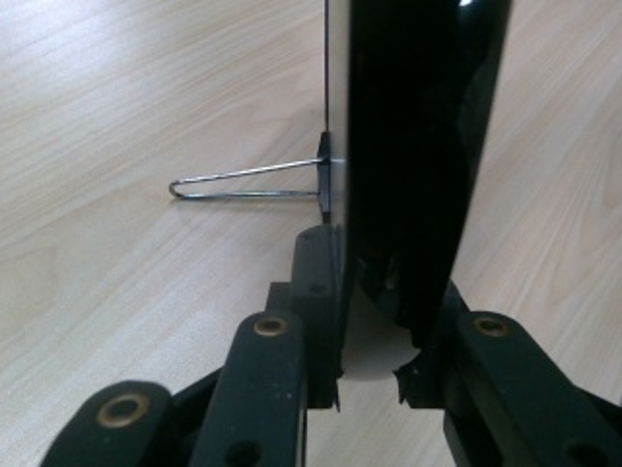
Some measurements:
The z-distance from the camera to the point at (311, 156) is 0.227 m.
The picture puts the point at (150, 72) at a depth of 0.236 m.
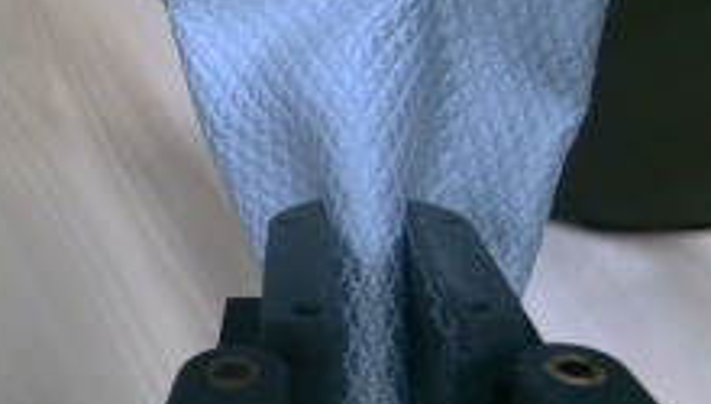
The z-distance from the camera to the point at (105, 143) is 0.243 m.
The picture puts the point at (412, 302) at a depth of 0.087 m.
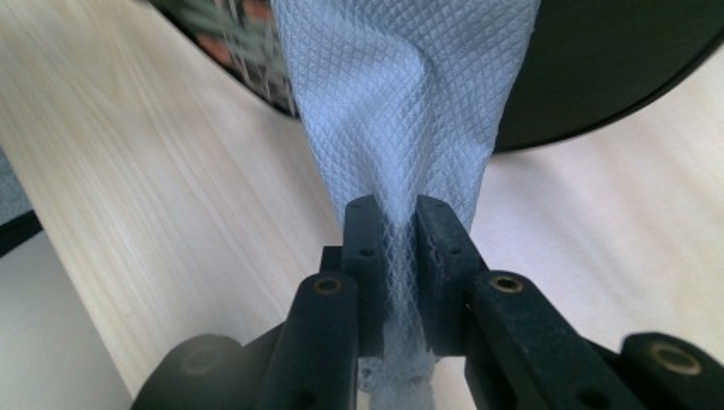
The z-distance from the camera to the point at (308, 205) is 0.195 m.
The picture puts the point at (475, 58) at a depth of 0.100 m.
